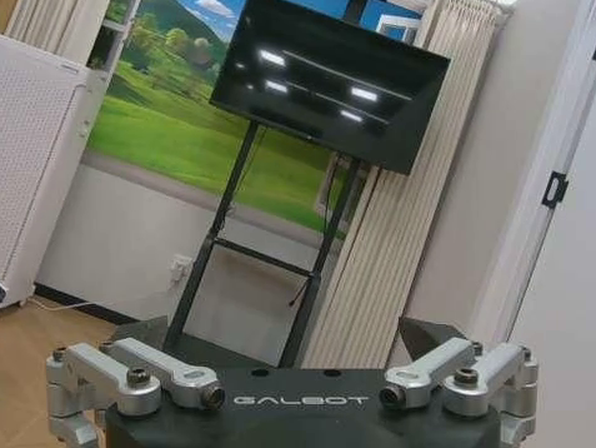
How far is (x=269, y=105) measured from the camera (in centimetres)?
213.5

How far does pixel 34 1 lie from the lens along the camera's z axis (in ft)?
6.916

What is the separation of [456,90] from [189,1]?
1.357 m

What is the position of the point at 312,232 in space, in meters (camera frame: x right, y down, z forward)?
(0.069, 0.040, 2.410)

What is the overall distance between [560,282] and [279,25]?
149.1 cm

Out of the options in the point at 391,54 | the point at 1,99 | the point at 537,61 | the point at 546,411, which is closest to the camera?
the point at 546,411

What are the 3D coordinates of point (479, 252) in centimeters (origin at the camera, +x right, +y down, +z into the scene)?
(67.7, 10.5, 188.8)

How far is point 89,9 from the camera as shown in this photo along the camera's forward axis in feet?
7.050

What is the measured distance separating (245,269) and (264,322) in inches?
10.79

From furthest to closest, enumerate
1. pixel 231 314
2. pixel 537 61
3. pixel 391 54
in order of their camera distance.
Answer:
pixel 231 314 → pixel 391 54 → pixel 537 61

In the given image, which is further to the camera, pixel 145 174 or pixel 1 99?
pixel 145 174

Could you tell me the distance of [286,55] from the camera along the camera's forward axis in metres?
2.136

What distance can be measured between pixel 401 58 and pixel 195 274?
1317 millimetres

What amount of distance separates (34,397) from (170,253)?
103.8cm

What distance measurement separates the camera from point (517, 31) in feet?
7.321

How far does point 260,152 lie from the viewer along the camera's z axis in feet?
7.799

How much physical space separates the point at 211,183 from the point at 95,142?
0.603 m

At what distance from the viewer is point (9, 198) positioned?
5.793ft

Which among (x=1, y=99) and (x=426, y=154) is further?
(x=426, y=154)

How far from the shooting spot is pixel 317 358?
2.266 metres

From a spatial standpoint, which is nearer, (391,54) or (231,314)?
(391,54)

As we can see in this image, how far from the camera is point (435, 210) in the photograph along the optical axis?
2.392 metres

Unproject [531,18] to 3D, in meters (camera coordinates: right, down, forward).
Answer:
(0.999, -0.884, 2.141)
